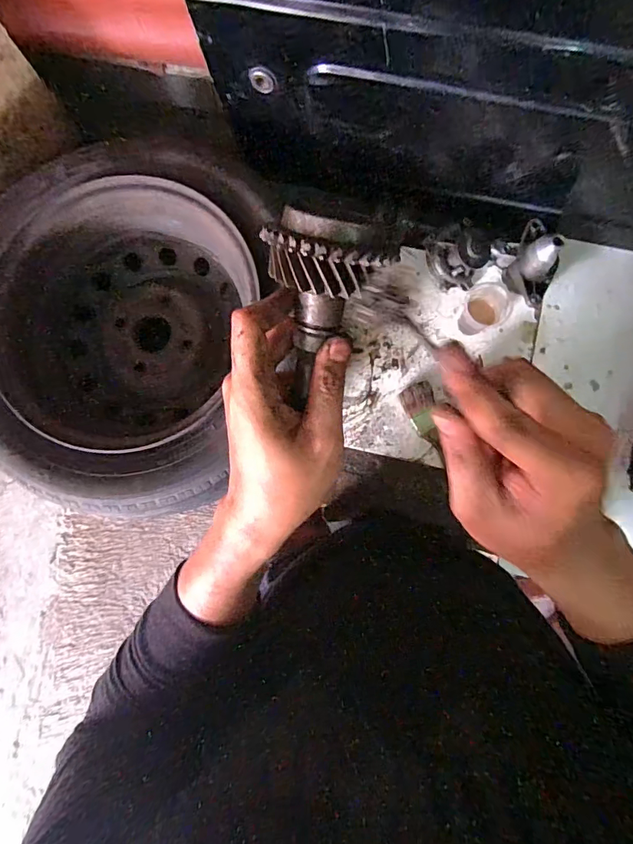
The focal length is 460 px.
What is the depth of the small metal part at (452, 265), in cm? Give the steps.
Opposite edges: (431, 243), (467, 289)
Physical size ≈ 9.6 cm
Size in pixels = √((467 - 431)² + (289 - 243)²) = 58 px
Distance = focal length · physical size / size in pixels = 460 · 9.6 / 58 = 76.1 cm
